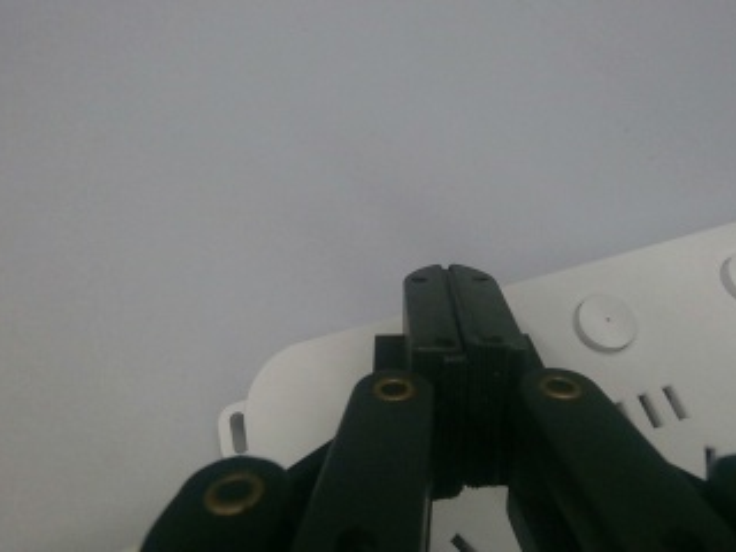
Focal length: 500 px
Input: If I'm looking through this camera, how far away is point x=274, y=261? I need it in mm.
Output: Approximately 164 mm
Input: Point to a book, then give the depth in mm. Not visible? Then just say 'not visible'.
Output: not visible
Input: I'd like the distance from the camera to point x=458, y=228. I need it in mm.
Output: Approximately 167 mm
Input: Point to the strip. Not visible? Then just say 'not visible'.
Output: x=709, y=346
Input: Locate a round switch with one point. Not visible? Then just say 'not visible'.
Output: x=606, y=320
